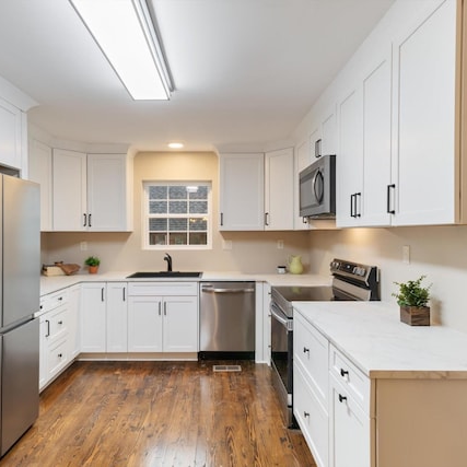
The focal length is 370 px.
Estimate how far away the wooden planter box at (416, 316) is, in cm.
180.6
